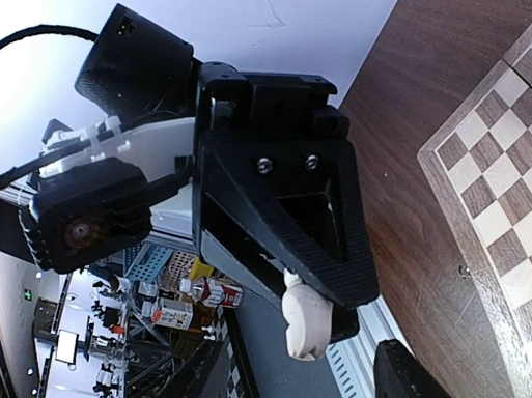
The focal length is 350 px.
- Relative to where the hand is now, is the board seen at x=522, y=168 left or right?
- Right.
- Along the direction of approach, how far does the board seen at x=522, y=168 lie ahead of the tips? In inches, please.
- Approx. 7 in.
